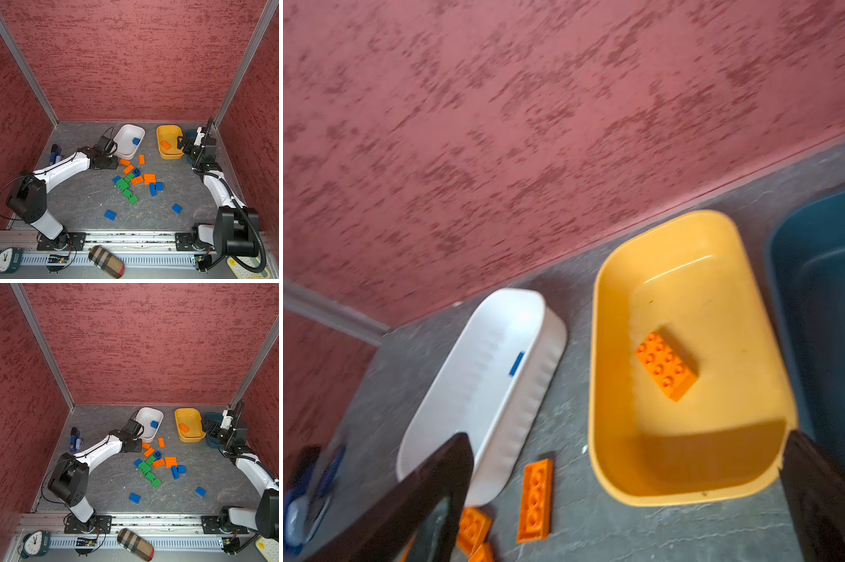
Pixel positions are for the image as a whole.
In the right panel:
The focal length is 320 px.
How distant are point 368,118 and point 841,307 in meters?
0.56

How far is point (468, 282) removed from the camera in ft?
2.33

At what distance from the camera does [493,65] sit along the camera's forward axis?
361 millimetres

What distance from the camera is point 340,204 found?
0.58 metres

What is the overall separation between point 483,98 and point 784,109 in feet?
1.17

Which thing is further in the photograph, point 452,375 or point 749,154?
point 452,375

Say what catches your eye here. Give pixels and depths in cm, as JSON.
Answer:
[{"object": "yellow tub", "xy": [713, 453], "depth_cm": 25.2}]

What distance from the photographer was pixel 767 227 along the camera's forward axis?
32.1 centimetres

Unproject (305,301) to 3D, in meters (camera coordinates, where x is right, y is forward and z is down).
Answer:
(-0.554, 0.818, 0.039)

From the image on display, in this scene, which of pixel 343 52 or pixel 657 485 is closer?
pixel 657 485

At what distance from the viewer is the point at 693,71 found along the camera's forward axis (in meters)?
0.32

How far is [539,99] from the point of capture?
1.245 ft

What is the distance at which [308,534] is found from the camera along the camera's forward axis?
1.985 feet

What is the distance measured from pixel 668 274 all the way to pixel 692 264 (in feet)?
0.11

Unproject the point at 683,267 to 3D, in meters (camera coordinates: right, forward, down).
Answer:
(0.146, 0.365, -0.016)

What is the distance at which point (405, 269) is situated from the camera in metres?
0.70

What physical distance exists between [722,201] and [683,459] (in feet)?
0.95

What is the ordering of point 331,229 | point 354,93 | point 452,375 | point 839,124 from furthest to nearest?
1. point 331,229
2. point 452,375
3. point 354,93
4. point 839,124
